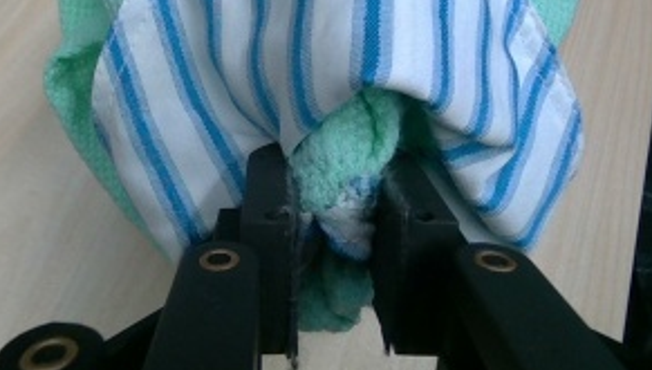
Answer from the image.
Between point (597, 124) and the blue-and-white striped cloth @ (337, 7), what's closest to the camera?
The blue-and-white striped cloth @ (337, 7)

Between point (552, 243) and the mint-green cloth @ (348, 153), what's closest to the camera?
The mint-green cloth @ (348, 153)

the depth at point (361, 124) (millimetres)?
88 millimetres

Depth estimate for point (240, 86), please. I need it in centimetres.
8.9 centimetres

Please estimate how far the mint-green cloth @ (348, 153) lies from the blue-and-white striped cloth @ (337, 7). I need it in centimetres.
2.5 centimetres

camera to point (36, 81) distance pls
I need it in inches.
7.5 inches

